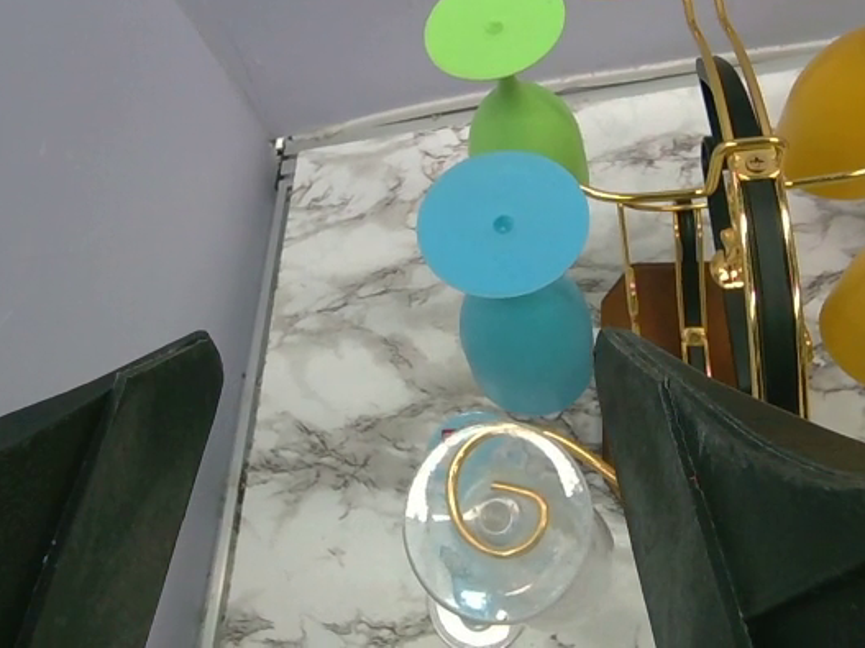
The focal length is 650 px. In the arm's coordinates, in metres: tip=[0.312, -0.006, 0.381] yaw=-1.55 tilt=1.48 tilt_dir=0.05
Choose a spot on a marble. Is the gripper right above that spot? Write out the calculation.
Marble: at (363, 369)
Spot straight below the gripper: (486, 478)
Gap right in the image ≈ -0.143 m
Gap up in the image ≈ 0.175 m
Image right, in the arm's axes = (cos(yaw), sin(yaw)) = (cos(-1.55), sin(-1.55)) = (0.021, -1.000)
Image up, in the arm's axes = (-sin(yaw), cos(yaw)) = (1.000, 0.021)
Move = gap right · image right + gap up · image up = -0.143 · (0.021, -1.000) + 0.175 · (1.000, 0.021) = (0.172, 0.147) m
Goal = tip + move = (0.312, -0.006) + (0.172, 0.147) = (0.484, 0.141) m
Length of the move = √(0.172² + 0.147²) = 0.226 m
Lined up (within 0.02 m)? 0.226 ≥ 0.02, so no
